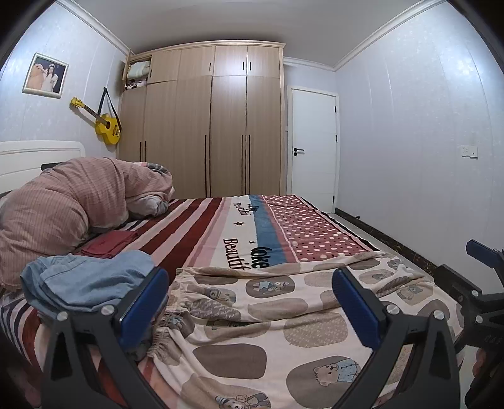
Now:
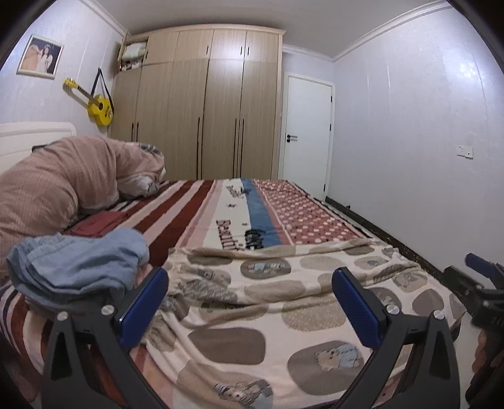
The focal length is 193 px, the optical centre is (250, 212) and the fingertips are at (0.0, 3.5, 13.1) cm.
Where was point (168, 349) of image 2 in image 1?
[174, 363]
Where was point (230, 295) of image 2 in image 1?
[234, 313]
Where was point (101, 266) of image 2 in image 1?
[111, 287]
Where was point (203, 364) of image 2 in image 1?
[205, 377]
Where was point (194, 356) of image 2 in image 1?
[197, 370]
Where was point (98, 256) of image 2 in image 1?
[109, 278]
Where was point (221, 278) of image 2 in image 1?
[226, 297]
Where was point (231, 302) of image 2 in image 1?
[235, 320]
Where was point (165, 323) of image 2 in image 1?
[171, 339]
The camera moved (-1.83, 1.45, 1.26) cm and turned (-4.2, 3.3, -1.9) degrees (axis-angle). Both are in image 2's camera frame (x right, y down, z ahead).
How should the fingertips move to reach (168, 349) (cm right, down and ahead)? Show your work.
Same point in image 1: (174, 363)
Lens distortion: too large to triangulate
Depth by eye ≈ 19.2 cm
Right of the camera ≈ -10.9 cm
Down from the camera ≈ 18.3 cm
From the fingertips = (right, down, depth) − fingertips = (-10.9, 18.3, 19.2) − (0.0, 3.5, 13.1) = (-10.9, 14.8, 6.1) cm
Would closing now pinch that exact spot? no
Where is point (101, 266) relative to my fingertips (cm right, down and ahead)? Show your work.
Same point in image 1: (111, 287)
Lens distortion: too large to triangulate
Depth by eye ≈ 19.2 cm
Right of the camera ≈ -19.8 cm
Down from the camera ≈ 7.3 cm
From the fingertips = (right, down, depth) − fingertips = (-19.8, 7.3, 19.2) − (0.0, 3.5, 13.1) = (-19.8, 3.8, 6.1) cm
Would closing now pinch that exact spot? no
